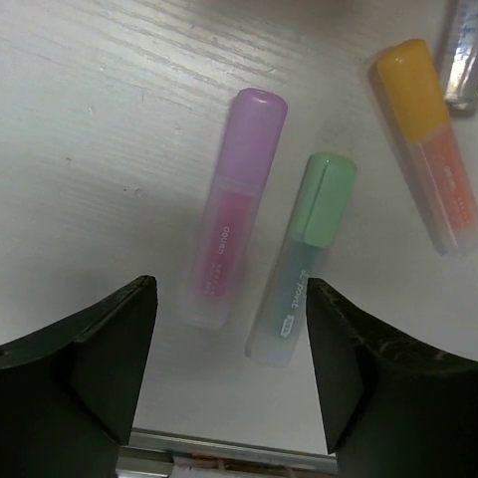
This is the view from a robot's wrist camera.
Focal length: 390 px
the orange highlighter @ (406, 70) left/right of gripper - right
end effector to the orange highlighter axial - 4 inches
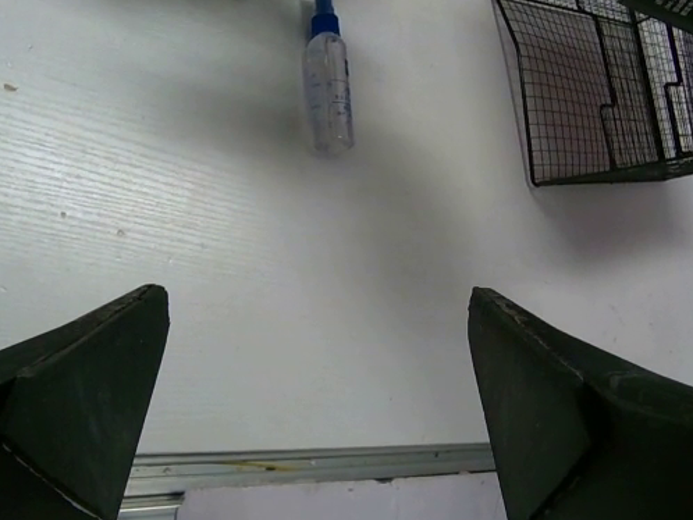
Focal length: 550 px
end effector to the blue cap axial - 13 inches
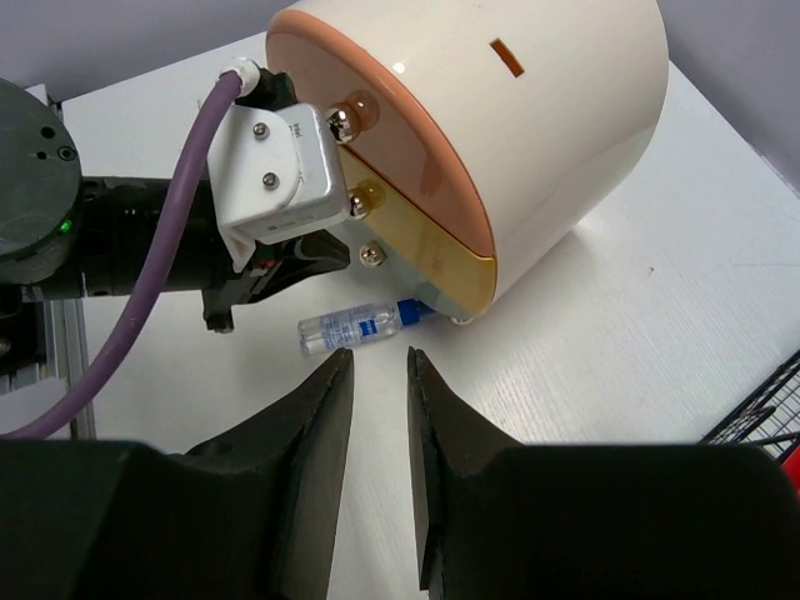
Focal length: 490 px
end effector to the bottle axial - 7 inches
